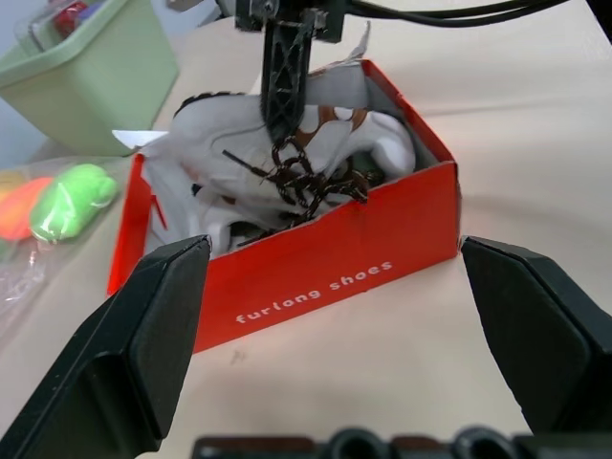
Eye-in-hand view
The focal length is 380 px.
Q1. What distance separates the shoes at <316, 153> from the camera?
A1. 8.3 in.

Q2. quick q: point <421, 187> farther from cam than point <287, 359>? Yes or no?
A2. No.

Q3. Please report the distance between the lens and point <290, 113>.
A3. 8.4 in.

Q4. i need the depth for point <91, 324>
A4. 2.5 in.

Q5. Estimate depth: point <499, 254>.
A5. 3.3 in.

Q6. Range to point <124, 264>?
A6. 9.5 in.

Q7. Roughly how far is point <287, 359> from the shoes at <316, 153> in the actual scene?
A7. 4.8 in.

Q8. Length of the straight line joining point <148, 421> and point <499, 254>?
A8. 3.1 in.

